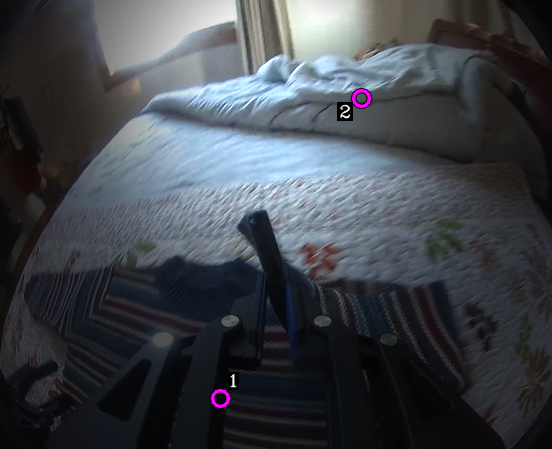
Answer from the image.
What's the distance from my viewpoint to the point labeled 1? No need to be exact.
roughly 4 centimetres
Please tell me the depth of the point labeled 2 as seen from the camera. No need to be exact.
roughly 44 centimetres
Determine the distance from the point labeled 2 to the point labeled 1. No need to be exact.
roughly 58 centimetres
